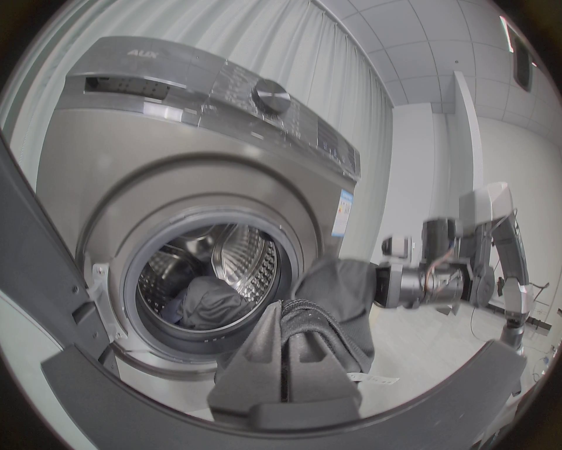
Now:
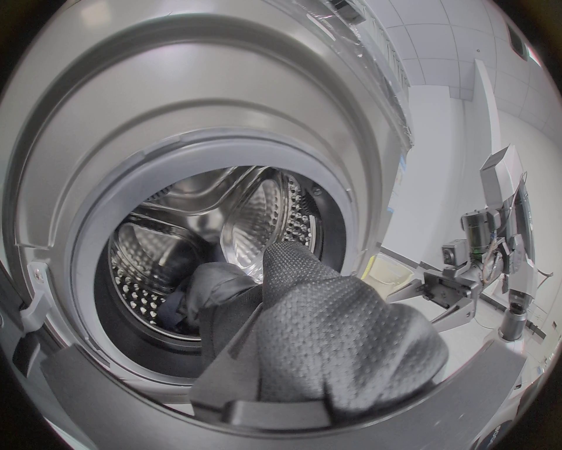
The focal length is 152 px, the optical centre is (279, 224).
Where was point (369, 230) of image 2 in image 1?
[314, 252]
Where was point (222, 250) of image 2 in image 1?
[212, 267]
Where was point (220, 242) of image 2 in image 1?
[211, 261]
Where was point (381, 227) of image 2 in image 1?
[329, 248]
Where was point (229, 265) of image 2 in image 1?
[218, 279]
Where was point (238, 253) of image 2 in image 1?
[227, 271]
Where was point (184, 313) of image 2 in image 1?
[181, 314]
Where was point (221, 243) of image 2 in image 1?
[212, 262]
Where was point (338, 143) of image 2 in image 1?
[269, 201]
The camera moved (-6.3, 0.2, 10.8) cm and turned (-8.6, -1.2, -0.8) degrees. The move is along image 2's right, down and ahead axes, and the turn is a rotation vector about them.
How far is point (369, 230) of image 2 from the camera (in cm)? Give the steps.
Same point in image 1: (314, 252)
Lens distortion: too large to triangulate
Depth by eye ≈ 23.1 cm
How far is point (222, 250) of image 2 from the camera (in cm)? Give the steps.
Same point in image 1: (212, 267)
Lens distortion: small
Corrected for the turn = (212, 267) rotated by (8.6, 1.2, 0.8) degrees = (217, 242)
Shift in y = 242 - 250 = -8 px, too small to triangulate
Depth by eye ≈ 40.3 cm
